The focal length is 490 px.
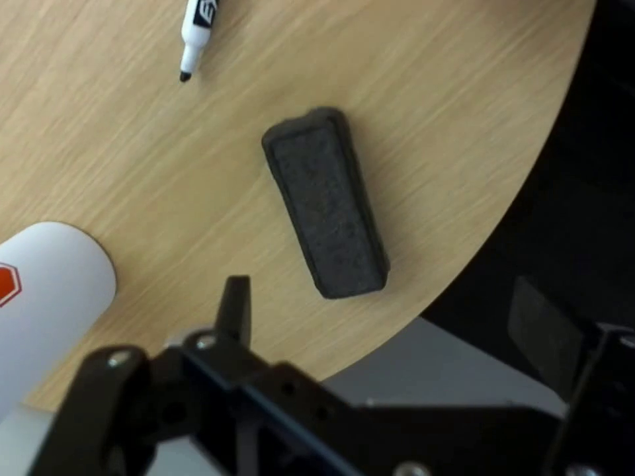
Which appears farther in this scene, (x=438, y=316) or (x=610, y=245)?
(x=438, y=316)

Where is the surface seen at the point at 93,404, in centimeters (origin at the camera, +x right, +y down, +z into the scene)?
(-4.3, 3.2, 9.0)

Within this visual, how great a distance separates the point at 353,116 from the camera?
0.314 meters

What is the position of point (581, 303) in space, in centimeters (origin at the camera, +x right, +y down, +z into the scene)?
(71.2, 17.7, 136.2)

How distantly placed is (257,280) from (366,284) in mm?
92

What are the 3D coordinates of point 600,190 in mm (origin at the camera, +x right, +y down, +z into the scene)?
(682, -116, 1221)

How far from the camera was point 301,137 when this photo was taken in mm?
296

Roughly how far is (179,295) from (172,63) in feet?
0.595

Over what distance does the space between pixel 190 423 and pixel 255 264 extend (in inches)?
10.14

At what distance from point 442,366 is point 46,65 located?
1.313m

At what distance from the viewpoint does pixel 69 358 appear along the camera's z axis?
434 millimetres

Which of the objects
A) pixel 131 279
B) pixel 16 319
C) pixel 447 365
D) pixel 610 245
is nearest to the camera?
pixel 16 319

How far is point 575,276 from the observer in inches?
52.32

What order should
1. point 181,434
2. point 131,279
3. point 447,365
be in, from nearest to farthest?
point 181,434 < point 131,279 < point 447,365

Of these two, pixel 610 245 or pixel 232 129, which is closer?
pixel 232 129

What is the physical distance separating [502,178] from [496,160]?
13 mm

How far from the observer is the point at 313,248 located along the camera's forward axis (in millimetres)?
324

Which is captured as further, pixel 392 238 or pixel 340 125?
pixel 392 238

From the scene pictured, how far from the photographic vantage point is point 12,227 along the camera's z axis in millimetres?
385

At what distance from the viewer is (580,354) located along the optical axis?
0.419 feet

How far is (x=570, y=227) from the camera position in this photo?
50.05 inches

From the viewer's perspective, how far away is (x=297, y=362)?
0.401 m

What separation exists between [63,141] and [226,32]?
149 mm
